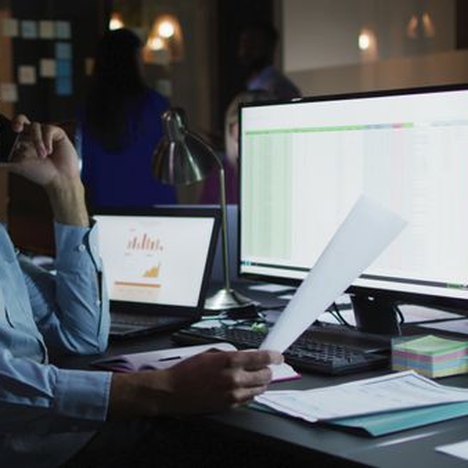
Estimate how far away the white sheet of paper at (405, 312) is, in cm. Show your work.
Endpoints: (321, 315), (463, 315)
Real size ≈ 29.3 cm
Apparent size = 463 - 321 = 142 px
Focal length ≈ 990 px
Distance = focal length · real size / apparent size = 990 · 29.3 / 142 = 204.3 cm
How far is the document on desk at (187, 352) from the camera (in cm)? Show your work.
Endpoints: (94, 363), (300, 375)
Real size ≈ 33.1 cm
Apparent size = √((300 - 94)² + (375 - 363)²) = 206 px
Distance = focal length · real size / apparent size = 990 · 33.1 / 206 = 159.1 cm
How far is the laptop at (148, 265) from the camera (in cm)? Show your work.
Endpoints: (158, 207), (157, 334)
Real size ≈ 27.1 cm
Apparent size = √((158 - 157)² + (334 - 207)²) = 127 px
Distance = focal length · real size / apparent size = 990 · 27.1 / 127 = 211.3 cm
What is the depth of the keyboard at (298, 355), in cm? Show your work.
Endpoints: (190, 328), (380, 369)
Real size ≈ 31.5 cm
Apparent size = √((380 - 190)² + (369 - 328)²) = 194 px
Distance = focal length · real size / apparent size = 990 · 31.5 / 194 = 160.7 cm
